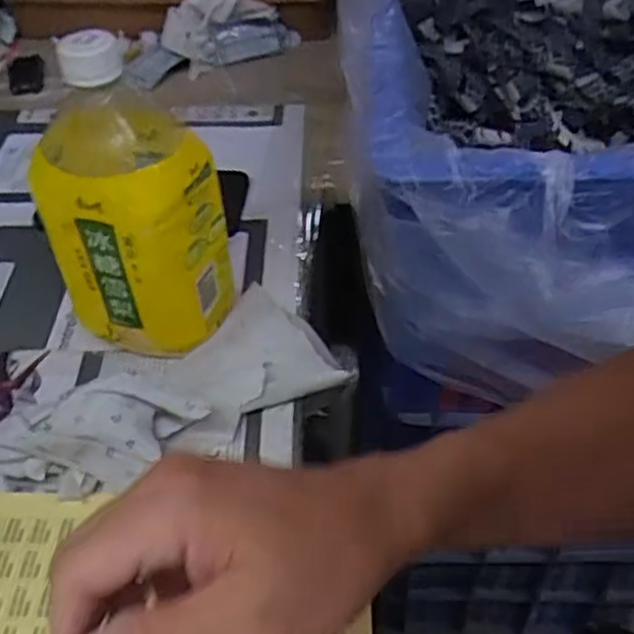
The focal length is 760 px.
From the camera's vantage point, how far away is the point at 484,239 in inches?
19.06

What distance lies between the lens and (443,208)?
0.48 metres

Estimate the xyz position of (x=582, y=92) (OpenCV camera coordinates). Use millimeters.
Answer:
(354, -300, 1009)

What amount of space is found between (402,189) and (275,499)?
26.8 centimetres

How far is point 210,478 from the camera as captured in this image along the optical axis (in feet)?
0.88

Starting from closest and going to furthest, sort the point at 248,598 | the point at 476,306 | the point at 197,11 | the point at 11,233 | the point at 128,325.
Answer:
the point at 248,598, the point at 128,325, the point at 476,306, the point at 11,233, the point at 197,11

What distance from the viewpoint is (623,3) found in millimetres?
969

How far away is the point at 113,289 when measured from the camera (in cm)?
45.6

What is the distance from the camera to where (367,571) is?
10.71 inches

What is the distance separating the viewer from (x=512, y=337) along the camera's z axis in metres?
0.55

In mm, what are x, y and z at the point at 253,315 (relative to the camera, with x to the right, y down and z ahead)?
(-44, -1, 522)

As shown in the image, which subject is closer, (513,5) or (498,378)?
(498,378)

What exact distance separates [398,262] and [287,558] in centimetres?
31.8

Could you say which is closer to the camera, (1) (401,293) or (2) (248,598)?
(2) (248,598)

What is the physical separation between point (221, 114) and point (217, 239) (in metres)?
0.27

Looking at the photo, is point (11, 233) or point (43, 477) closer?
point (43, 477)

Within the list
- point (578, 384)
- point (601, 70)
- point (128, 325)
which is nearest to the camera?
point (578, 384)

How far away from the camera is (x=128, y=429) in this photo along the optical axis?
416mm

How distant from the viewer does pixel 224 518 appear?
258mm

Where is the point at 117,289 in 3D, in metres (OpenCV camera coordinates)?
(-0.121, -0.017, 0.455)

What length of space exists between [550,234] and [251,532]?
1.014 ft

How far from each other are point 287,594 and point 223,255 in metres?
0.28

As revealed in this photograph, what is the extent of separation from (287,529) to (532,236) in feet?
0.97
